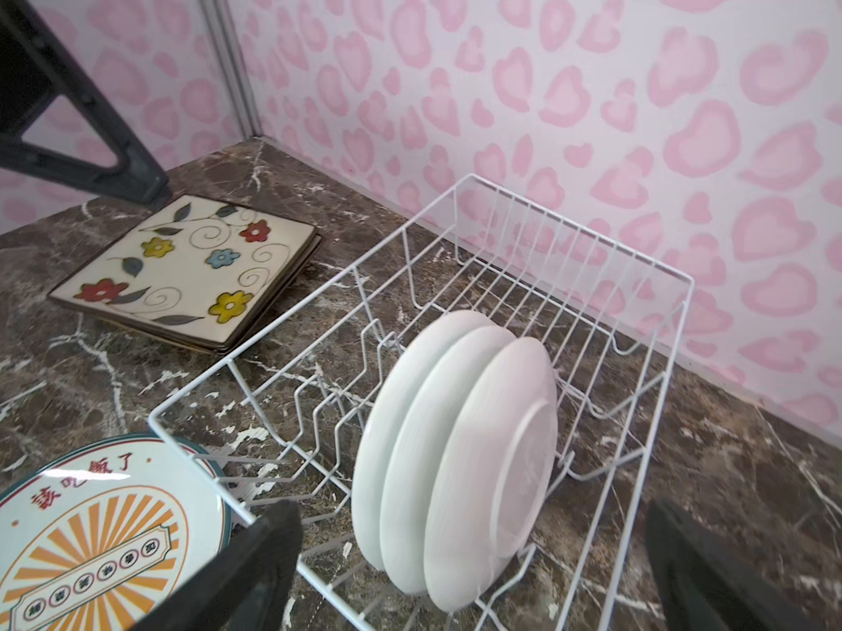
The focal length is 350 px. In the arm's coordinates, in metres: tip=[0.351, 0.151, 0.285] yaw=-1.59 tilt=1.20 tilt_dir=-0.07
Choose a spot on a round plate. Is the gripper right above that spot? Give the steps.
Round plate: at (78, 535)
Going straight down, the gripper lands at: (436, 596)
Offset right in the picture ≈ -0.291 m
Offset up in the picture ≈ 0.039 m
Picture right, in the arm's axes = (cos(yaw), sin(yaw)) = (cos(-1.59), sin(-1.59)) = (-0.019, -1.000)
Picture up, in the arm's axes = (-sin(yaw), cos(yaw)) = (1.000, -0.019)
Move = offset right · picture right + offset up · picture up = -0.291 · (-0.019, -1.000) + 0.039 · (1.000, -0.019) = (0.045, 0.290) m
Target = tip + move = (0.351, 0.151) + (0.045, 0.290) = (0.396, 0.441) m
Distance to move = √(0.045² + 0.290²) = 0.293 m
Lined up (within 0.02 m)? 0.293 ≥ 0.02, so no
